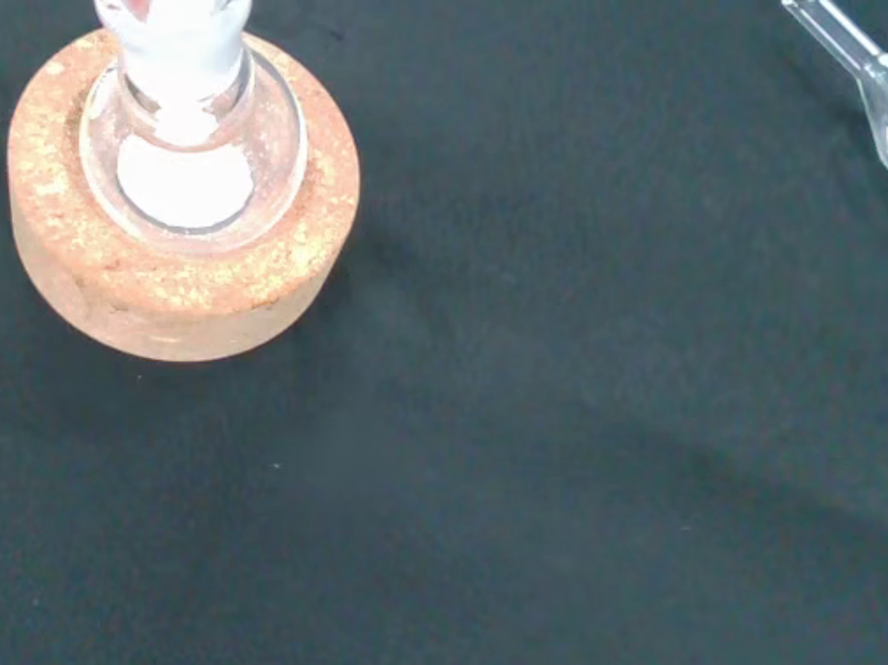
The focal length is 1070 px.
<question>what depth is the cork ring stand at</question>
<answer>approx. 22.8 centimeters</answer>
